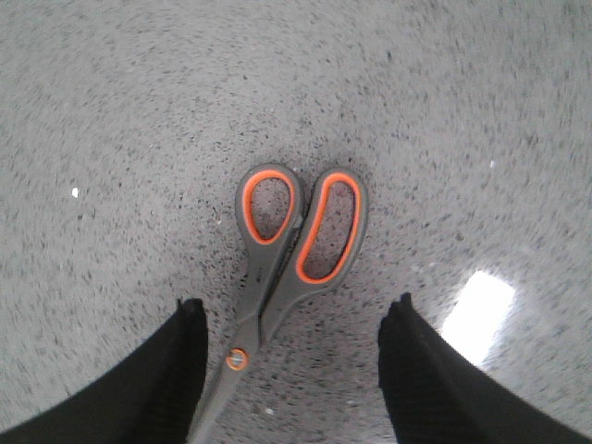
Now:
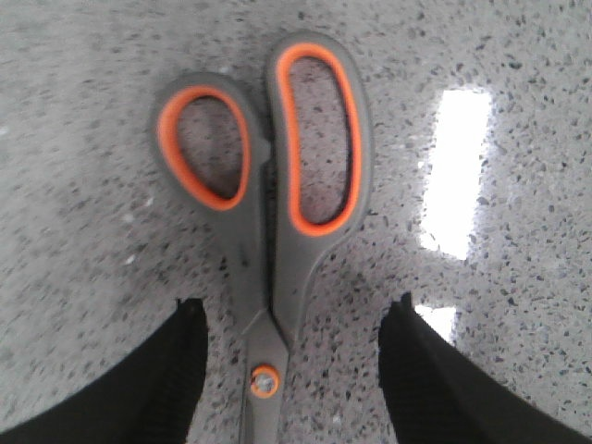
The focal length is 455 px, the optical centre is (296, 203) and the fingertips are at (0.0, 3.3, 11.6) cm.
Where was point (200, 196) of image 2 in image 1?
[250, 230]
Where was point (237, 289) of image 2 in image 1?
[245, 295]
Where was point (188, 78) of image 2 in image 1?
[273, 165]
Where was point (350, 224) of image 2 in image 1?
[327, 284]
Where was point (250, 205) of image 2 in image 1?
[275, 248]
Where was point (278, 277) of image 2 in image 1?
[272, 298]
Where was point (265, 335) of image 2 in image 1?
[249, 331]
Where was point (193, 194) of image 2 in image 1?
[246, 228]
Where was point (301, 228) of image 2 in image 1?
[298, 274]
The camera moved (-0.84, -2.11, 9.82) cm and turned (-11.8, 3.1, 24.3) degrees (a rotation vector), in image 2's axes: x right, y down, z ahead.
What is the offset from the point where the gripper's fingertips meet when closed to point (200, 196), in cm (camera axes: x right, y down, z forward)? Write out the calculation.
Same point in image 1: (250, 230)
Lens distortion: small
With the camera's turn undone = (250, 230) rotated by (11.8, -3.1, -24.3) degrees = (221, 161)
Shift in y = 161 − 196 = -35 px
Pixels from centre = 161 − 203 = -42 px
Depth = (focal length × move down − pixels from centre × move ahead) / shift = (455 × (-2.11) − (-42) × 9.82) / (-35) = (-960.05 − (-412.44)) / (-35) = -547.61 / (-35) = 15.6 cm
Right of the camera = (x − centre x) × depth / focal length = (200 − 296) × 15.6 / 455 = -3.3 cm
Down from the camera = (y − centre y) × depth / focal length = (196 − 203) × 15.6 / 455 = -0.2 cm
Offset = (right, down, depth) − fingertips = (-3.3, -0.2, 15.6) − (0.0, 3.3, 11.6) = (-3.3, -3.5, 4.0) cm
If I closed now, would that point be between the fingertips? no
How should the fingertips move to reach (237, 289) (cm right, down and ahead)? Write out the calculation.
Same point in image 1: (245, 295)
Lens distortion: small
With the camera's turn undone = (245, 295) rotated by (11.8, -3.1, -24.3) degrees = (244, 221)
Shift in y = 221 − 289 = -68 px
Pixels from centre = 221 − 203 = 18 px
Depth = (focal length × move down − pixels from centre × move ahead) / shift = (455 × (-2.11) − 18 × 9.82) / (-68) = (-960.05 − 176.76) / (-68) = -1136.81 / (-68) = 16.7 cm
Right of the camera = (x − centre x) × depth / focal length = (237 − 296) × 16.7 / 455 = -2.2 cm
Down from the camera = (y − centre y) × depth / focal length = (289 − 203) × 16.7 / 455 = 3.2 cm
Offset = (right, down, depth) − fingertips = (-2.2, 3.2, 16.7) − (0.0, 3.3, 11.6) = (-2.2, -0.1, 5.1) cm
If I closed now, would that point be between the fingertips? no
